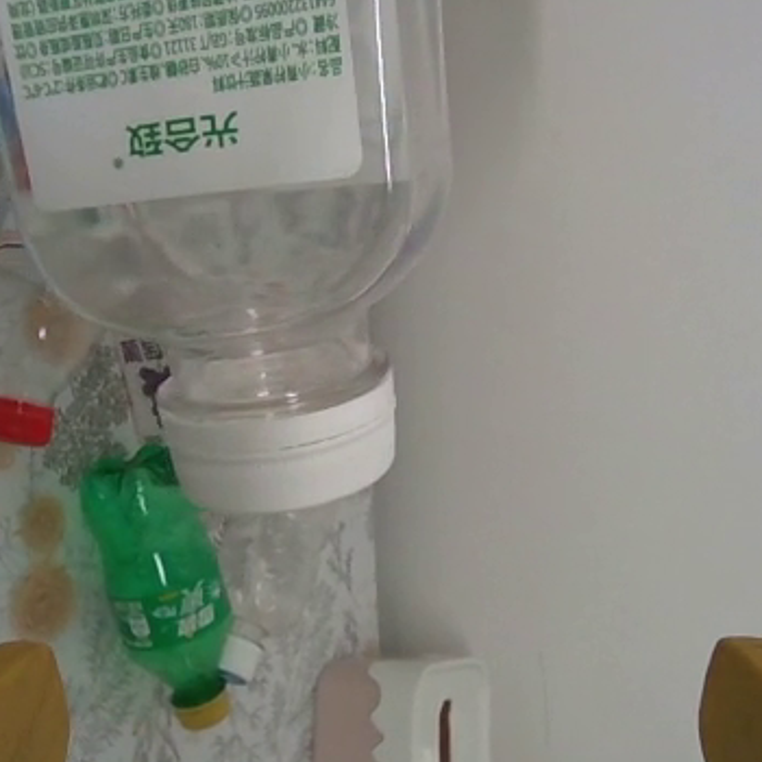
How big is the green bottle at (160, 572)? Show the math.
Real span ≈ 15.9 cm
Edges: (123, 460), (212, 726)
Span in the image = sqrt((212 - 123)^2 + (726 - 460)^2) = 280 px
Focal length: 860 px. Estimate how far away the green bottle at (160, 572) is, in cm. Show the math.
Depth = focal length * real span / span in the image = 860 * 15.9 / 280 = 48.8 cm
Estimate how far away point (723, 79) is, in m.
0.668
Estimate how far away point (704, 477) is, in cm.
64.4
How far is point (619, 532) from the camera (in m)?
0.672
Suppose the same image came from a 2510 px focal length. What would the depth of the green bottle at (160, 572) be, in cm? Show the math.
Depth = focal length * real span / span in the image = 2510 * 15.9 / 280 = 142.5 cm
